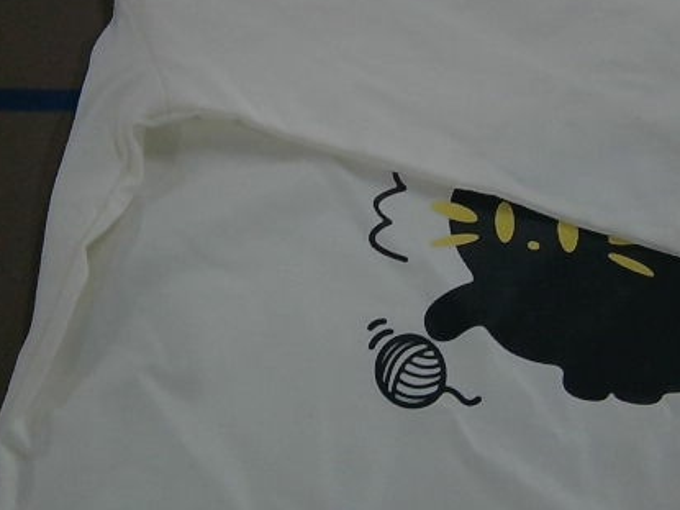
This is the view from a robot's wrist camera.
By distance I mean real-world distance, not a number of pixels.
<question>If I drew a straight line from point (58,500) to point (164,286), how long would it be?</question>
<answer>3.4 in</answer>
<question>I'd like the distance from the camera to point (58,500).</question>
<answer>Point (58,500) sits about 11.0 in away.</answer>
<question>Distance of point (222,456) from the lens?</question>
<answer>Its depth is about 11.6 in.</answer>
